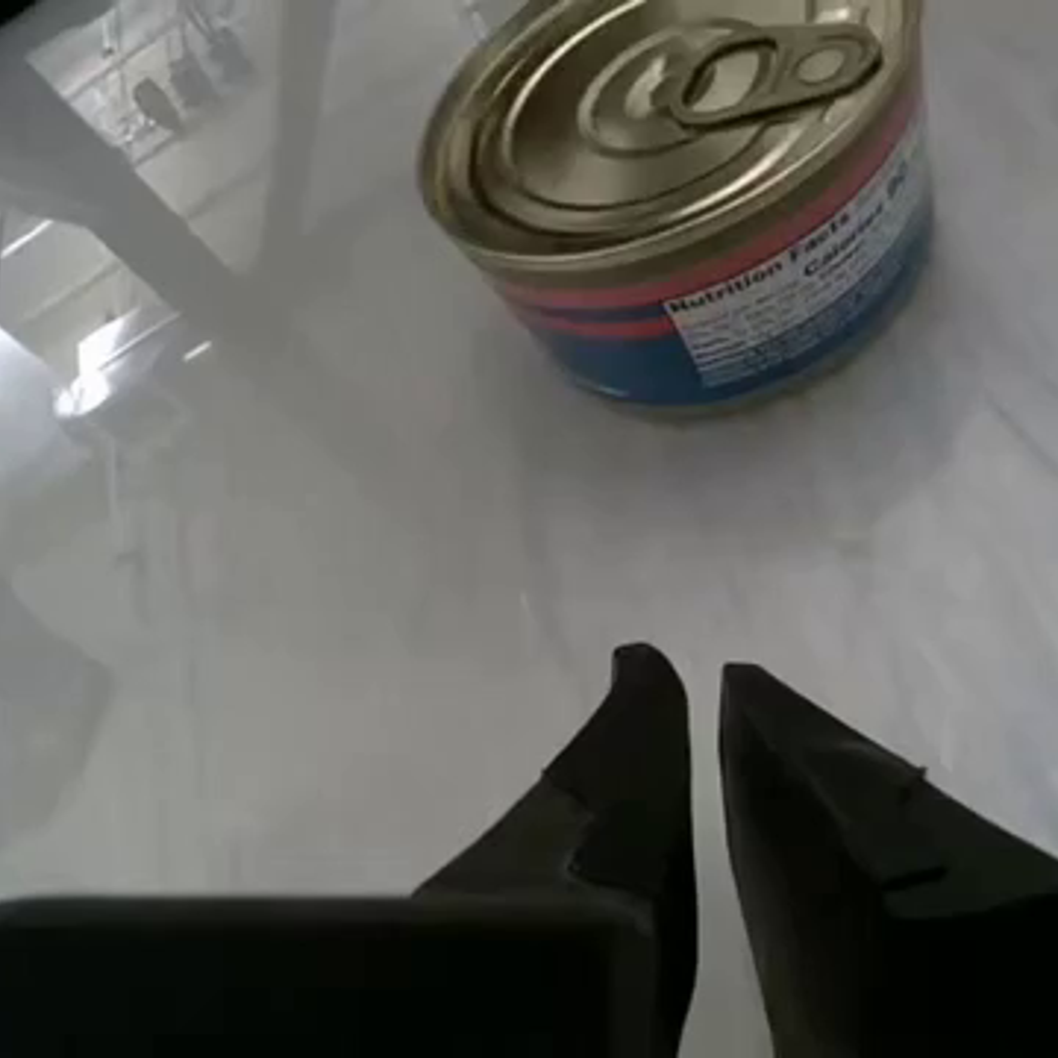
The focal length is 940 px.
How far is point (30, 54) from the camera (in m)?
0.44
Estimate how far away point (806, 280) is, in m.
0.14
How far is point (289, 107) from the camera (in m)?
0.30
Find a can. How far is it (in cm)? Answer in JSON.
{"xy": [674, 177], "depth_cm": 13.5}
